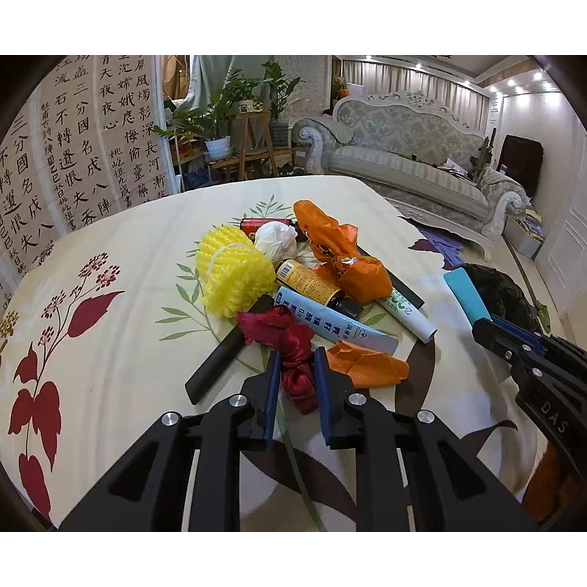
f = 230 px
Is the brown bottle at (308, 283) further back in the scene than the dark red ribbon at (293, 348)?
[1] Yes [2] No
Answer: 1
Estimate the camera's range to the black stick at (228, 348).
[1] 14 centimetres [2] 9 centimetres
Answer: 1
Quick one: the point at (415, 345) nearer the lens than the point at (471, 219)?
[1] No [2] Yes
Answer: 2
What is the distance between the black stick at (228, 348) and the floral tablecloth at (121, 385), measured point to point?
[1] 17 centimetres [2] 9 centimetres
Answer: 2
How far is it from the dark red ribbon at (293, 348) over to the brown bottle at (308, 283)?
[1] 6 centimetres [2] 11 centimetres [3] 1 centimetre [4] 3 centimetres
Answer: 1
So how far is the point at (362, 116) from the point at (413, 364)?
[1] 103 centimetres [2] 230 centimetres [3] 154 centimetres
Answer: 2
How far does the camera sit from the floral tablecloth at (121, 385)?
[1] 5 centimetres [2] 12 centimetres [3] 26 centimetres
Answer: 2
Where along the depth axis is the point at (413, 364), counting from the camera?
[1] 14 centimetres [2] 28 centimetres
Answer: 1
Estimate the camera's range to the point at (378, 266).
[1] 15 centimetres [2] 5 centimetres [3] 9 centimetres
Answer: 1
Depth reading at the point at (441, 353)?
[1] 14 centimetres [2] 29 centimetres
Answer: 1
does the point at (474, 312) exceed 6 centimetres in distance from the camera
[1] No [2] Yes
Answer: 2
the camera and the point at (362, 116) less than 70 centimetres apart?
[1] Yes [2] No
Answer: 2
